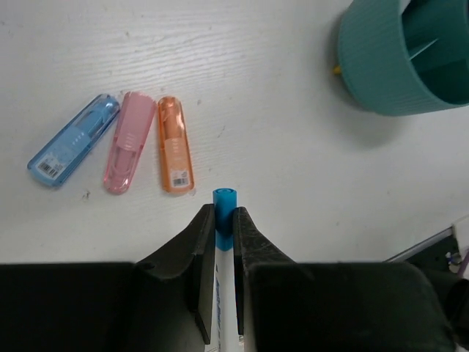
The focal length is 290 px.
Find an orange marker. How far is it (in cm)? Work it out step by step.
Pixel: (174, 155)
Endpoints: (165, 97), (180, 193)
Apparent size = √((180 − 165)² + (193 − 97)²) = 97 px
True size ≈ 8.6 cm
Distance = focal length × true size ÷ apparent size = 290 × 8.6 ÷ 97 = 25.7 cm
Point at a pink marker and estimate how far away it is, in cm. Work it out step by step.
Pixel: (139, 106)
Endpoints: (111, 191), (143, 94)
Apparent size = √((143 − 111)² + (191 − 94)²) = 102 px
True size ≈ 8.6 cm
Distance = focal length × true size ÷ apparent size = 290 × 8.6 ÷ 102 = 24.5 cm
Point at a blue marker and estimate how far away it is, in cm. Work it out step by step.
Pixel: (62, 154)
Endpoints: (38, 179), (117, 101)
Apparent size = √((117 − 38)² + (179 − 101)²) = 111 px
True size ≈ 8.5 cm
Distance = focal length × true size ÷ apparent size = 290 × 8.5 ÷ 111 = 22.2 cm
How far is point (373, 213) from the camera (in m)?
0.361
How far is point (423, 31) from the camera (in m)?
0.259
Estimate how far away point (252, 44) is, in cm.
28.8
